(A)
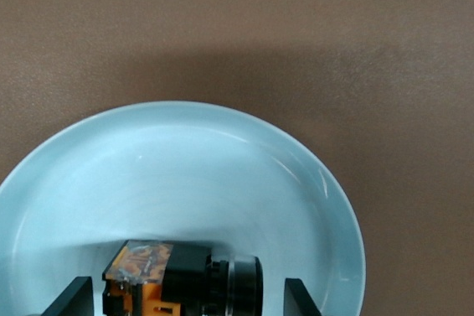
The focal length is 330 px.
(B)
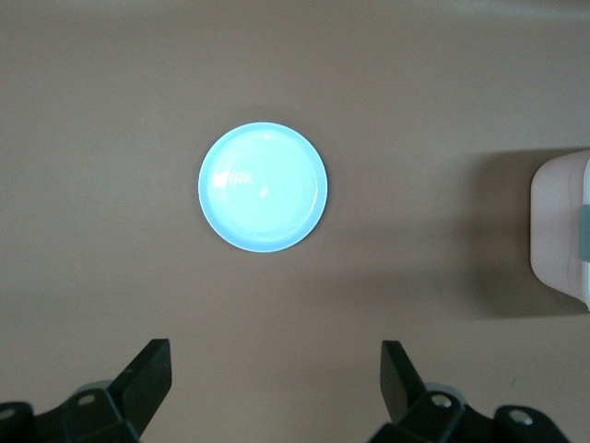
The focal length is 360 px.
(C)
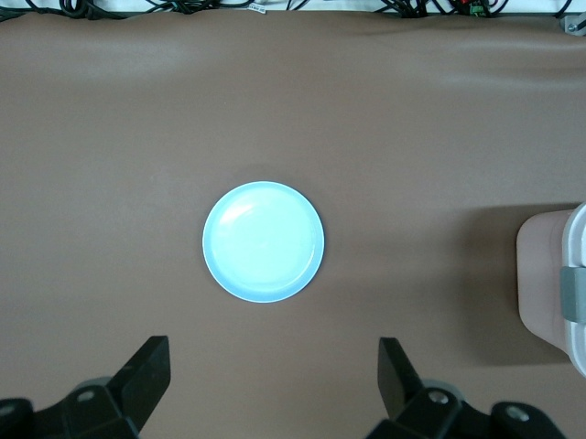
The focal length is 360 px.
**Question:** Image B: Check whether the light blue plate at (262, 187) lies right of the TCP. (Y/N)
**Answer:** N

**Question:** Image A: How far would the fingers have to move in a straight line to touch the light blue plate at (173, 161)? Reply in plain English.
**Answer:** The gap is 3 inches.

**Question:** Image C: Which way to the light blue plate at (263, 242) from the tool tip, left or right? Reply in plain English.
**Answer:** From what I can see, left.

